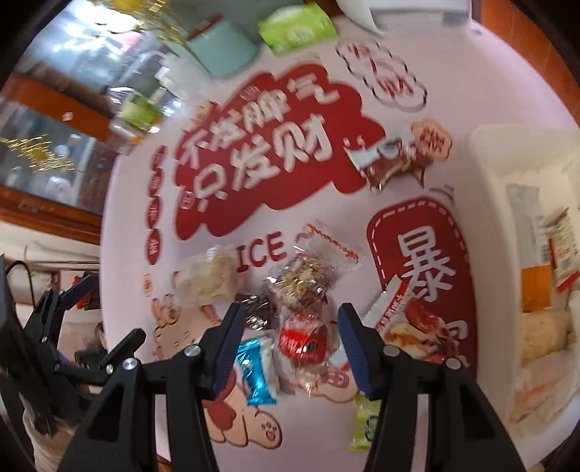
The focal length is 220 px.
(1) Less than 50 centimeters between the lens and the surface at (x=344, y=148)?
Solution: Yes.
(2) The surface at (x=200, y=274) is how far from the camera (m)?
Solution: About 0.224 meters.
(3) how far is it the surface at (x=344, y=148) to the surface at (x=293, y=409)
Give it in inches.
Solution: About 11.5 inches.
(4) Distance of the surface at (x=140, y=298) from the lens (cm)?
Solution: About 32.5 centimeters.
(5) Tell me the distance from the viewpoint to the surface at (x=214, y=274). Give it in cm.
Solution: About 21.3 centimeters.
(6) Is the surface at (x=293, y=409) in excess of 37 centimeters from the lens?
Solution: No.
